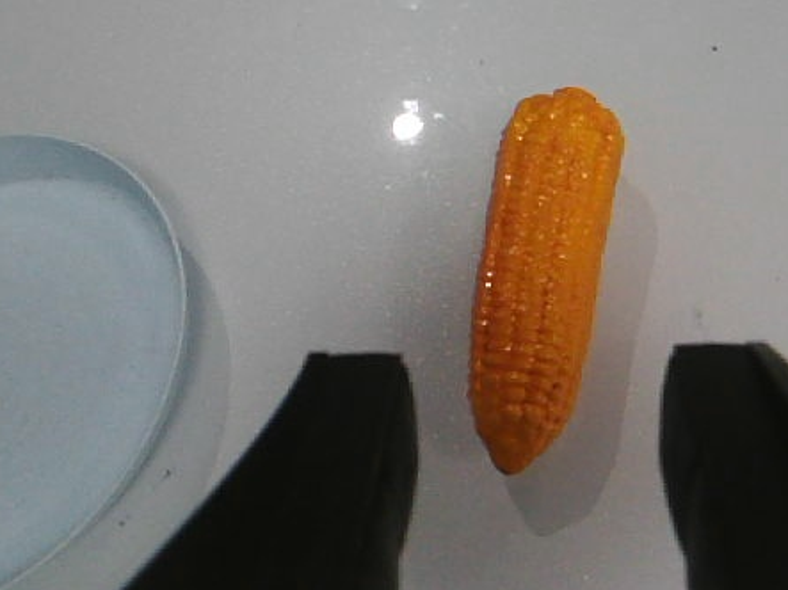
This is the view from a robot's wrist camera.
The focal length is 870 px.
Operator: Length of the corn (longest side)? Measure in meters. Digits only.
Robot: 0.137
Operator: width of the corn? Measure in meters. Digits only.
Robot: 0.042
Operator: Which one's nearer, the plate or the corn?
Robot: corn
